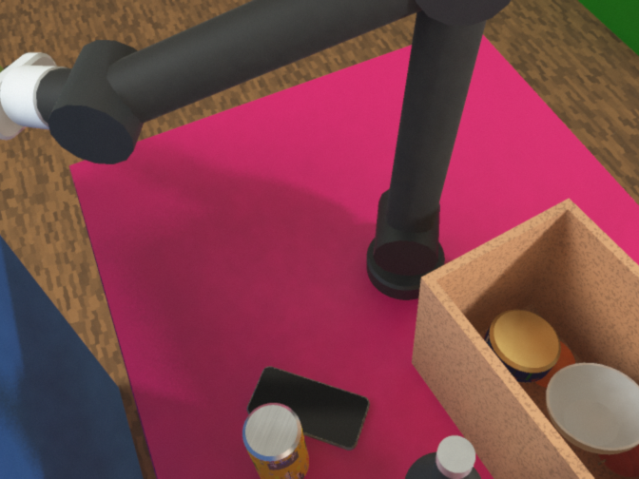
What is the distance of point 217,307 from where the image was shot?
991mm

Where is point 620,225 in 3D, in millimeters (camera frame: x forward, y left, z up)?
(1028, -442, 20)

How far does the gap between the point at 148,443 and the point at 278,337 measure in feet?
0.721

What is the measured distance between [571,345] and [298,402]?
1.201ft

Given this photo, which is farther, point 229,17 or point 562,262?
point 562,262

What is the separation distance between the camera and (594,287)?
2.644 feet

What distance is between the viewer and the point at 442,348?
0.786 meters

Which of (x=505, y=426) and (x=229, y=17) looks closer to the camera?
(x=229, y=17)

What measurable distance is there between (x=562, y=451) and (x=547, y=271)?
30.3cm

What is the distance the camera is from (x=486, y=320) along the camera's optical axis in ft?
3.012

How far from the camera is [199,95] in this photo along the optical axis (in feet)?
2.128

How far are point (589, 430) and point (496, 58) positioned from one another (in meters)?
0.707

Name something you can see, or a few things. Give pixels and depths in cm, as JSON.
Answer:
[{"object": "bowl", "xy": [598, 408], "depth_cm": 81.2}, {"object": "phone", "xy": [314, 406], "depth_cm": 89.0}, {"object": "can", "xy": [276, 442], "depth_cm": 75.0}]

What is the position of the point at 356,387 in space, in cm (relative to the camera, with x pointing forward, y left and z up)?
(91.0, -4.8, -19.5)

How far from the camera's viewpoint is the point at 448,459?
0.553 meters

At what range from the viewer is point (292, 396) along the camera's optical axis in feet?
2.949

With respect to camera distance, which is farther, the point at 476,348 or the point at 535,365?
the point at 535,365

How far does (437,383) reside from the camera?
0.862 meters
